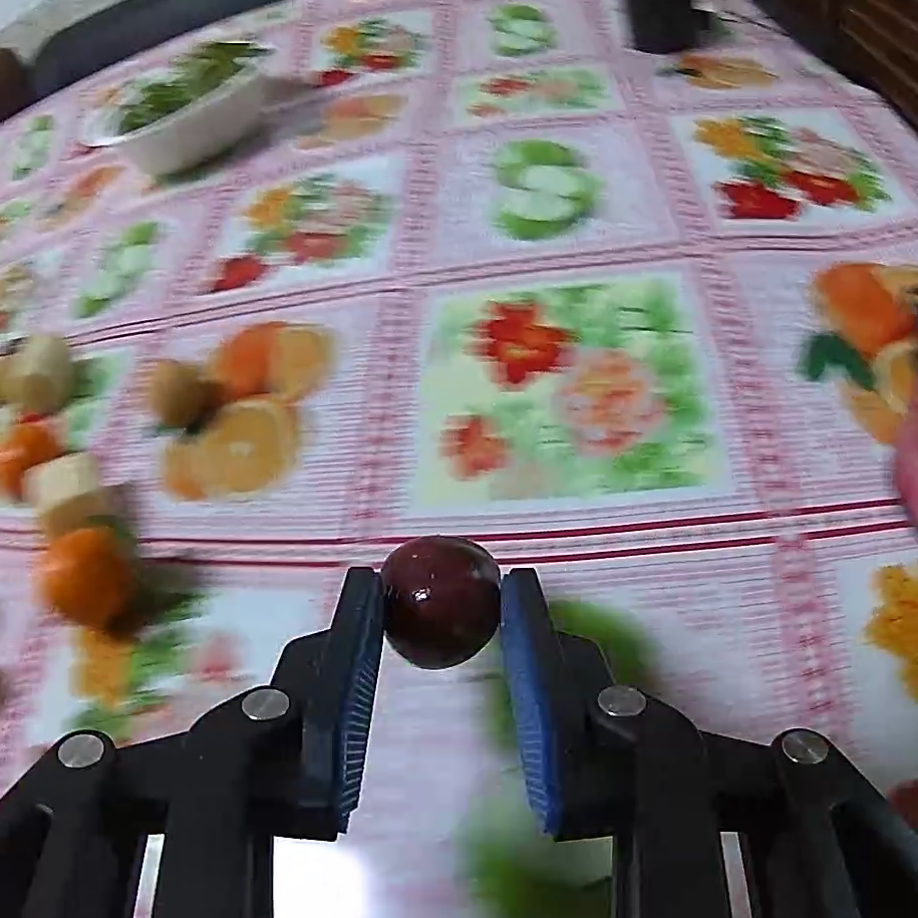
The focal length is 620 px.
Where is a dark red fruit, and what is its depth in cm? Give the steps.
Pixel: (439, 585)
Endpoints: (439, 537), (439, 667)
Apparent size = 667 − 537 = 130 px
True size ≈ 2.7 cm
Depth = focal length × true size ÷ apparent size = 620 × 2.7 ÷ 130 = 12.9 cm
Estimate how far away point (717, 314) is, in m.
0.204
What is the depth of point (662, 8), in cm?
33.5
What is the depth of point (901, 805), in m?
0.095
